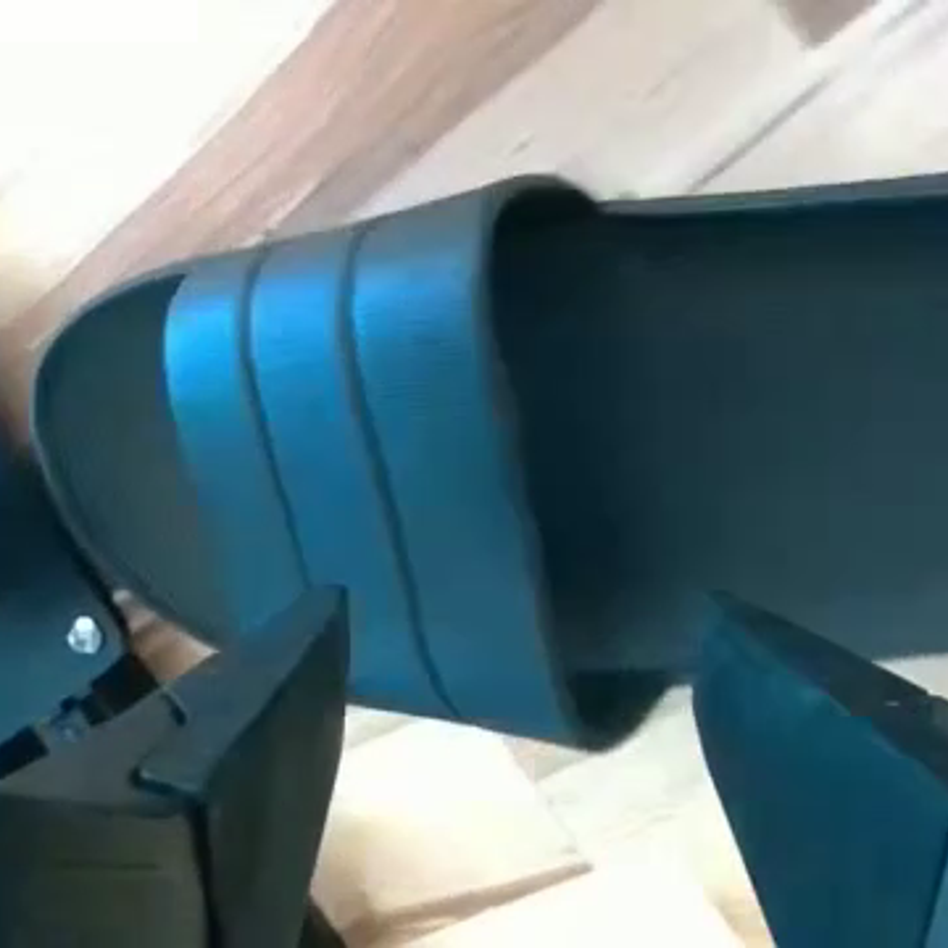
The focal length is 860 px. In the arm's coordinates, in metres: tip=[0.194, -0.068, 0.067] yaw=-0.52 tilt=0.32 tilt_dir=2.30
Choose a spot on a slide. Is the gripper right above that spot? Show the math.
Slide: at (664, 451)
Spot straight below the gripper: (606, 504)
Gap right in the picture ≈ 0.011 m
Gap up in the picture ≈ 0.011 m
Picture right, in the arm's axes = (cos(yaw), sin(yaw)) = (cos(-0.52), sin(-0.52)) = (0.868, -0.497)
Picture up, in the arm's axes = (-sin(yaw), cos(yaw)) = (0.497, 0.868)
Move = gap right * picture right + gap up * picture up = 0.011 * (0.868, -0.497) + 0.011 * (0.497, 0.868) = (0.015, 0.004) m
Target = tip + move = (0.194, -0.068) + (0.015, 0.004) = (0.209, -0.064) m
Distance to move = sqrt(0.015^2 + 0.004^2) = 0.016 m
Lined up (within 0.02 m)? 0.016 < 0.02, so yes
